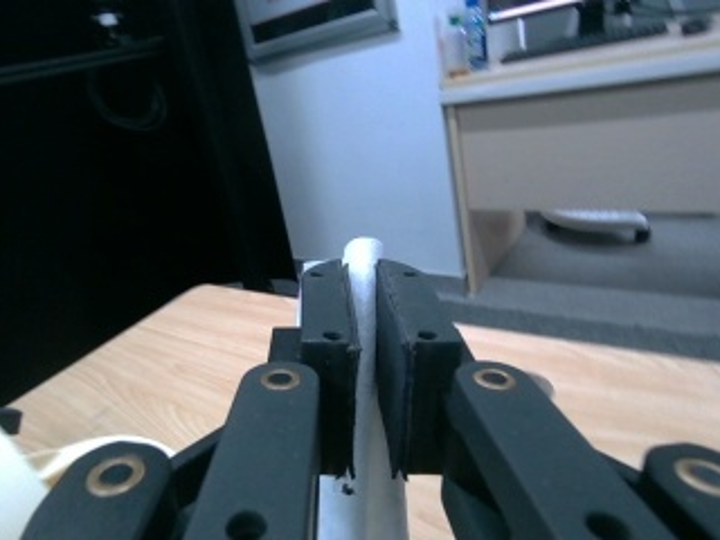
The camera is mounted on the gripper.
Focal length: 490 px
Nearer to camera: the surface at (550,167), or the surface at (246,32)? the surface at (550,167)
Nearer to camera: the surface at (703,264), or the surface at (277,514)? the surface at (277,514)
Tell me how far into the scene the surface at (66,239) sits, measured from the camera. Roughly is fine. 1.4 m
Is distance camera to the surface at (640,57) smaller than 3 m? yes
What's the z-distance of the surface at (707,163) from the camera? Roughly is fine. 1.2 m
